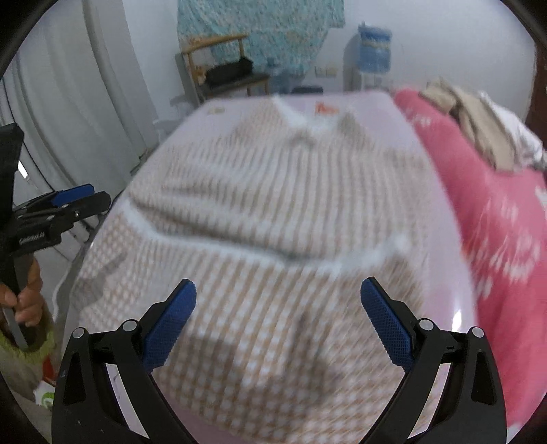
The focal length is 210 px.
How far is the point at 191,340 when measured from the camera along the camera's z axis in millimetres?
142

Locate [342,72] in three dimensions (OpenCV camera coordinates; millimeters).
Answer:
(510, -1226, 1308)

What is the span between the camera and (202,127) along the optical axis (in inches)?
17.49

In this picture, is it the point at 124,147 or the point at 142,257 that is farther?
the point at 124,147

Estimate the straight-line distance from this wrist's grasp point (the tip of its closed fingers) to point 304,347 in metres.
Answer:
0.071

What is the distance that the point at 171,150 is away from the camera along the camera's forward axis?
32.6cm

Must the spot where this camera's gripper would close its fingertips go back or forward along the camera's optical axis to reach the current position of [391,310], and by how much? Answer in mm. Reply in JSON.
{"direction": "back", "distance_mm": 53}

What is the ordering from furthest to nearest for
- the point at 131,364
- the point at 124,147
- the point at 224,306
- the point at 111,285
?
1. the point at 124,147
2. the point at 111,285
3. the point at 224,306
4. the point at 131,364

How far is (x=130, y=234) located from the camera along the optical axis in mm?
238

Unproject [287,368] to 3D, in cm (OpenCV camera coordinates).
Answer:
(0.6, 11.6, 14.0)

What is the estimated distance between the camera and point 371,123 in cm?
36.3

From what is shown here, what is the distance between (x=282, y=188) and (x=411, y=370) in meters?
0.216

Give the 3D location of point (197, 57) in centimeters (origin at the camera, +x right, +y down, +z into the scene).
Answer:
(-60.3, -122.7, 109.3)

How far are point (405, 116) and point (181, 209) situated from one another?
1.624 ft

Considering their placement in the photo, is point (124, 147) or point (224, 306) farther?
point (124, 147)

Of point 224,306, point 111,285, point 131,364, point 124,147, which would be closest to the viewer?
point 131,364

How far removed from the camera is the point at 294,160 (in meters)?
0.262

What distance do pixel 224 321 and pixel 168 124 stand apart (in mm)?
1510

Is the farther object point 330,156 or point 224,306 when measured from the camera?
point 330,156

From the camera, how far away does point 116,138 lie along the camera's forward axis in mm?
1032

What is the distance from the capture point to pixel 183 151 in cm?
31.6

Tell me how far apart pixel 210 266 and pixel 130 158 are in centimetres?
155.7

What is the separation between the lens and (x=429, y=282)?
6.47 inches

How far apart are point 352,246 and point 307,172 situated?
0.369 ft

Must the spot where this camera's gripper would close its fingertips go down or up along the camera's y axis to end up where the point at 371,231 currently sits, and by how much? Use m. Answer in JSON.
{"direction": "up", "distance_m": 0.030}

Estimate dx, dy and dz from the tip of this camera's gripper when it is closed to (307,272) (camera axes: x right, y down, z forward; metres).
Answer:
(0.023, 0.004, 0.046)

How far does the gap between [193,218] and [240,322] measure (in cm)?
12.2
